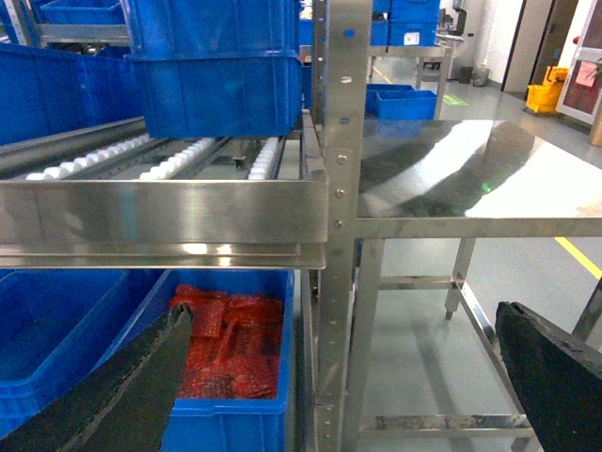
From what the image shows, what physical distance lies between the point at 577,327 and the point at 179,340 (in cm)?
97.9

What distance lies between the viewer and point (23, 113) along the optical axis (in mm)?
660

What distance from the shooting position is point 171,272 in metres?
1.014

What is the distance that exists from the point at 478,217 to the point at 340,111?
0.293m

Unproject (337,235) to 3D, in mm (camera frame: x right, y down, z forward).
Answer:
(43, 2, 552)

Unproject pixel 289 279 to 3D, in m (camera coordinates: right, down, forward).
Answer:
(-0.047, 0.114, 0.972)

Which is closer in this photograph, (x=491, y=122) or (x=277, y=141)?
(x=277, y=141)

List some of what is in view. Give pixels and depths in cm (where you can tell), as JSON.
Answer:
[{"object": "steel-topped table", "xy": [470, 180]}, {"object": "red-part bin", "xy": [235, 414], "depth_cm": 60.6}]

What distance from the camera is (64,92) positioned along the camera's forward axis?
76.6cm

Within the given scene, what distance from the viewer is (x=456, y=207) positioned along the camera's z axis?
625mm

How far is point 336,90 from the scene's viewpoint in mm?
454

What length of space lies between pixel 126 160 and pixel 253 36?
0.349 m

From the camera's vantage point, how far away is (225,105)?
0.804 metres

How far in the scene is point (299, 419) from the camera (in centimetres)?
75.9

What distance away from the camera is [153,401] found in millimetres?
80

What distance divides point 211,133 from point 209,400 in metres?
0.542

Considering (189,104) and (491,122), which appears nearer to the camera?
(189,104)

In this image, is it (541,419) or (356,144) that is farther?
(356,144)
